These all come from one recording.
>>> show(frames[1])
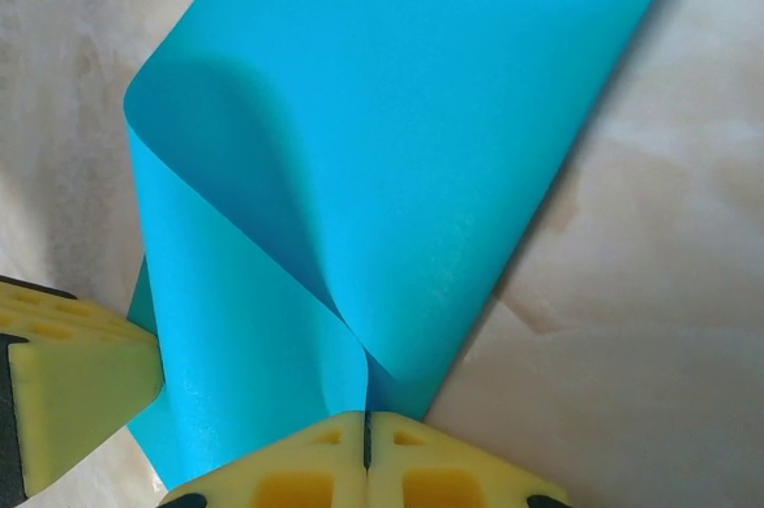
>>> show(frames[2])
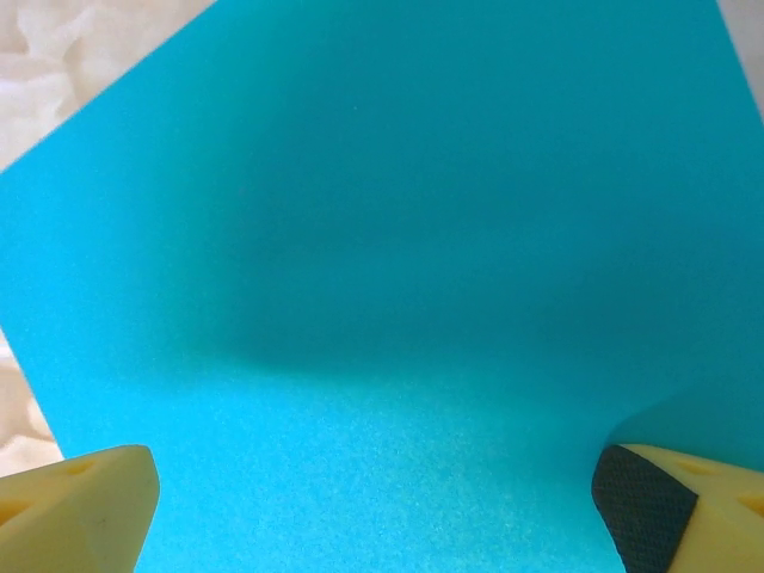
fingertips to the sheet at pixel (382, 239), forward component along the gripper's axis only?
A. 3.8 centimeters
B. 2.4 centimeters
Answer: B.
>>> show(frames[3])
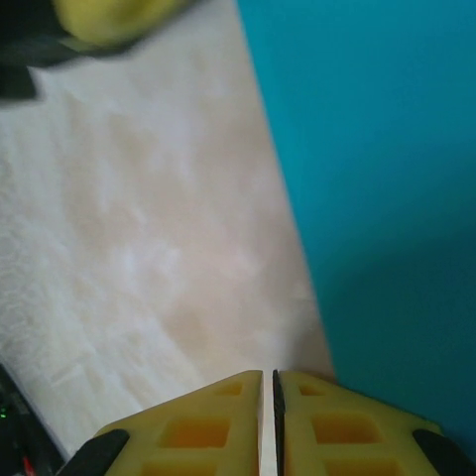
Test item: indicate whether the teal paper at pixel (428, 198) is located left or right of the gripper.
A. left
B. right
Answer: B.
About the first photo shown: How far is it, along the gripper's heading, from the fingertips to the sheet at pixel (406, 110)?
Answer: 1.9 centimeters
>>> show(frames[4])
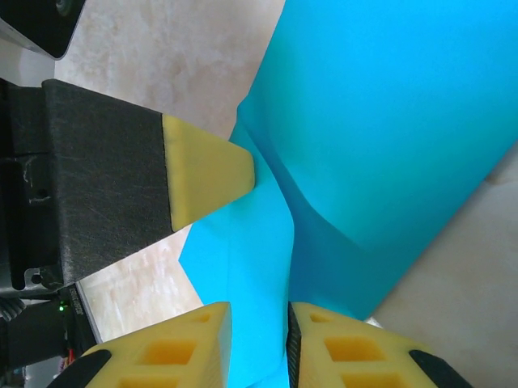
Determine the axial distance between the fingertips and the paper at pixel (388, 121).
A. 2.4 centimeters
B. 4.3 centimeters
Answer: A.
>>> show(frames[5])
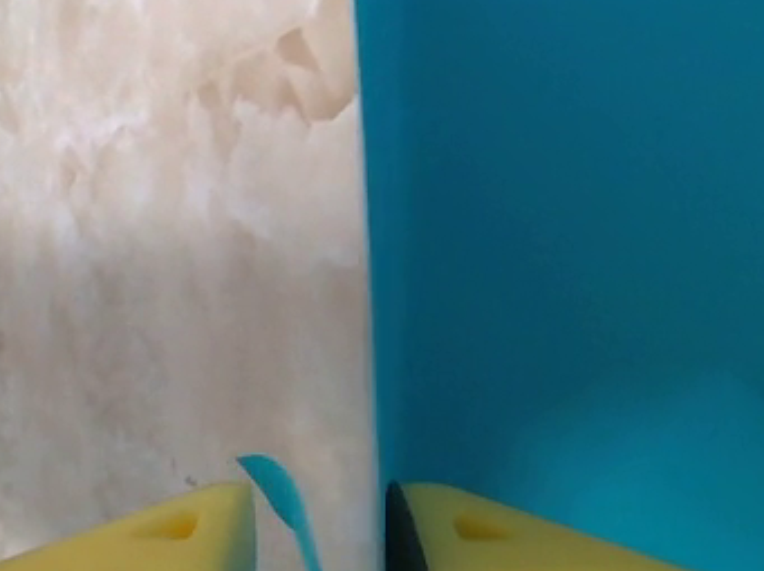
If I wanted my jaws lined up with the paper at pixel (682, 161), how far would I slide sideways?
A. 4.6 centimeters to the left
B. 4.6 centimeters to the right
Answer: B.
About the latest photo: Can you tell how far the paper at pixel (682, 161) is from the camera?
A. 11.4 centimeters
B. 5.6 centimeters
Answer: A.
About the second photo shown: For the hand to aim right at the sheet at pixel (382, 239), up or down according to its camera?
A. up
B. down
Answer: A.
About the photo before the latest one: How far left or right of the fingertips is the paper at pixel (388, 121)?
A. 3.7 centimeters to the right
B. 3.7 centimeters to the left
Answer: A.
